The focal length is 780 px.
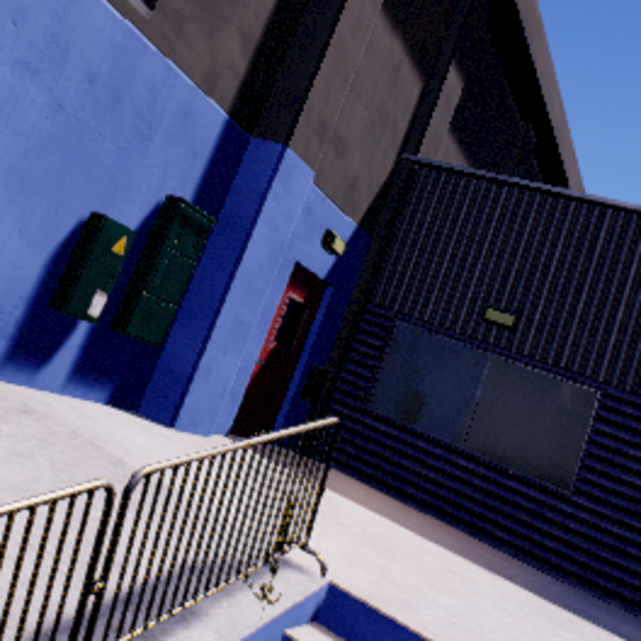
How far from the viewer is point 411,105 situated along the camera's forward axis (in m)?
12.7

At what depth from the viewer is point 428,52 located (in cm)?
1260

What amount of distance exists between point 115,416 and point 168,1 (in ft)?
13.9

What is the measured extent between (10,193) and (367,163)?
6.61 meters

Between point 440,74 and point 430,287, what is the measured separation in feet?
12.0

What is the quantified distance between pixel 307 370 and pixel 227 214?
366 centimetres

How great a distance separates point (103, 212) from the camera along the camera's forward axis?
24.4 feet

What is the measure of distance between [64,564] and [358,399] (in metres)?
8.43

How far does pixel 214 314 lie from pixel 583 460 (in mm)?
5574

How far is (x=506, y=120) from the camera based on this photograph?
17579mm

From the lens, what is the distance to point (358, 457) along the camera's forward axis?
493 inches

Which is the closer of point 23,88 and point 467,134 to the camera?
point 23,88

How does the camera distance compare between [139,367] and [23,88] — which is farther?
[139,367]

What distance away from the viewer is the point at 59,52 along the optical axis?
623 centimetres

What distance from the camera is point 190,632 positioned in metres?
4.32

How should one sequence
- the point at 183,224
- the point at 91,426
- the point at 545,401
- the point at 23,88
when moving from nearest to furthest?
the point at 23,88 < the point at 91,426 < the point at 183,224 < the point at 545,401

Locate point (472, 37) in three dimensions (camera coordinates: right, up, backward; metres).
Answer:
(2.68, 5.08, -13.57)

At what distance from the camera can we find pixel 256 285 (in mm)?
9572

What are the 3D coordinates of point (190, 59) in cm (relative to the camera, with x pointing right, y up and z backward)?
(-138, 279, -780)

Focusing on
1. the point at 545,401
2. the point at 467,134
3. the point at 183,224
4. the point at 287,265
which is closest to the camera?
the point at 183,224

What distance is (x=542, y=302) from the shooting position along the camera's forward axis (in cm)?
1200

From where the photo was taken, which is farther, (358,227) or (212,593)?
(358,227)

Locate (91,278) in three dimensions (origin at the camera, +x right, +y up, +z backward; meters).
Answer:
(-2.22, 0.43, -7.31)
